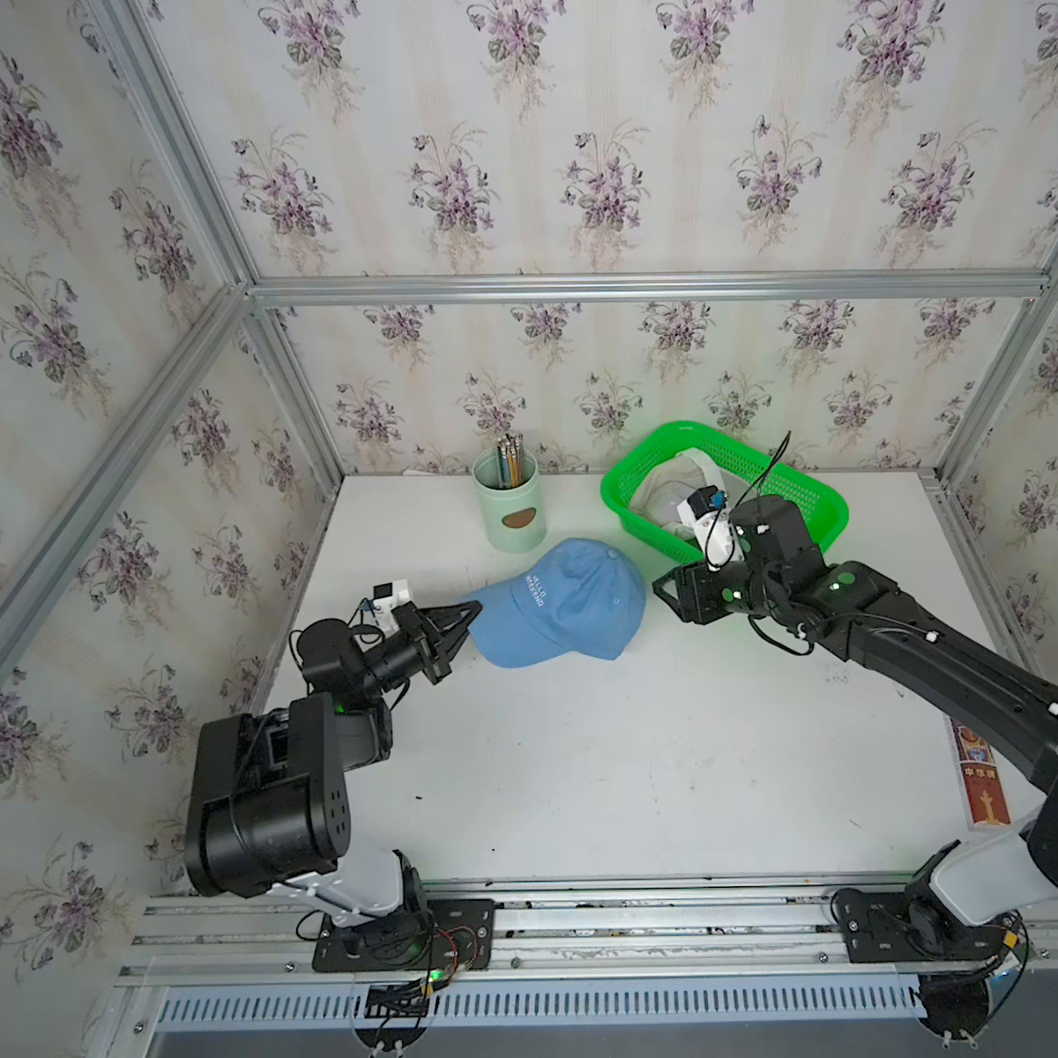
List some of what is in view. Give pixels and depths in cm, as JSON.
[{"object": "bundle of coloured pencils", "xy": [510, 450], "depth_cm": 102.5}, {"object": "mint green pencil cup", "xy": [517, 518], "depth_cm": 103.4}]
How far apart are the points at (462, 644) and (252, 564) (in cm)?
42.8
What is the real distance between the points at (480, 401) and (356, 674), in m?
0.584
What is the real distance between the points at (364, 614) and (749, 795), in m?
0.561
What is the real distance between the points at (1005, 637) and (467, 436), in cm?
98.0
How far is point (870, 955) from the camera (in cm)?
73.0
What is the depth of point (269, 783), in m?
0.504
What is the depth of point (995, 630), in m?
1.041
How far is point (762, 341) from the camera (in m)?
1.082
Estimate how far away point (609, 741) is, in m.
0.900
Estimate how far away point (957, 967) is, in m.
0.727
